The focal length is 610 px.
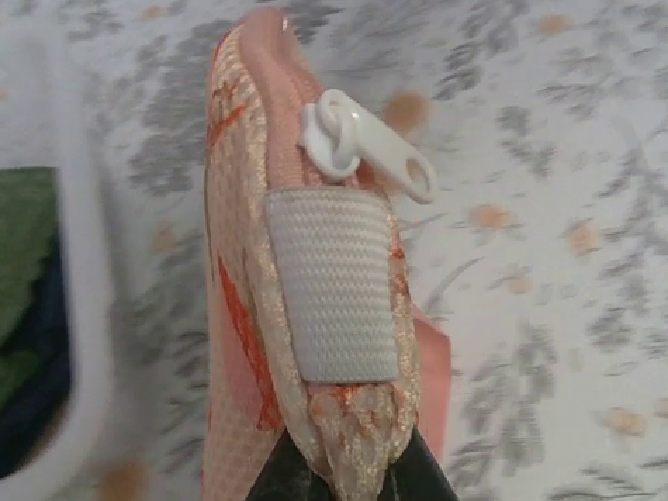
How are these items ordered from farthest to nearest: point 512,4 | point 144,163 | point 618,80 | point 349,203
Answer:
1. point 144,163
2. point 512,4
3. point 618,80
4. point 349,203

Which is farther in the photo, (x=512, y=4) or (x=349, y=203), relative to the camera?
(x=512, y=4)

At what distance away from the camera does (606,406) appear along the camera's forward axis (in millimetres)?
265

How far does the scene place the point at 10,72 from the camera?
343 mm

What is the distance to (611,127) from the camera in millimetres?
322

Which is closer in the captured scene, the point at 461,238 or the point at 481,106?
the point at 461,238

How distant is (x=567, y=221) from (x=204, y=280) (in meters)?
0.20

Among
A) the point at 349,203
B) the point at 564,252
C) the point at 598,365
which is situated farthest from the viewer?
the point at 564,252

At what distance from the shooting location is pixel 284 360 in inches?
2.88

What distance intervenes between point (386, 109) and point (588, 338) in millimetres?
177

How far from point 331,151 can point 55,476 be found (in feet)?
0.61

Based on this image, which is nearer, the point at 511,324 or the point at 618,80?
the point at 511,324

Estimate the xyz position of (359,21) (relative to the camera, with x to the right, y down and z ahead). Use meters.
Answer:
(0.017, -0.156, 0.409)

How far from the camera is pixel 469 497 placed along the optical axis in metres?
0.27

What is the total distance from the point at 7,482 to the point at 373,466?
7.52 inches

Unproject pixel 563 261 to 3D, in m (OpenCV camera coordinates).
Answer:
(0.113, 0.005, 0.298)

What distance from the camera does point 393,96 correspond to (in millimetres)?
372

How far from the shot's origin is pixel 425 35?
0.39 m

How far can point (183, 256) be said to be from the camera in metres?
0.36

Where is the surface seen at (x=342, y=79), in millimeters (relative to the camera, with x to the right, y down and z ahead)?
(6, -111, 390)

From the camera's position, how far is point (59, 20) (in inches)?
20.01

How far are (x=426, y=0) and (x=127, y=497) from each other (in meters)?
0.35

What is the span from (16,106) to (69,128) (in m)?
0.10
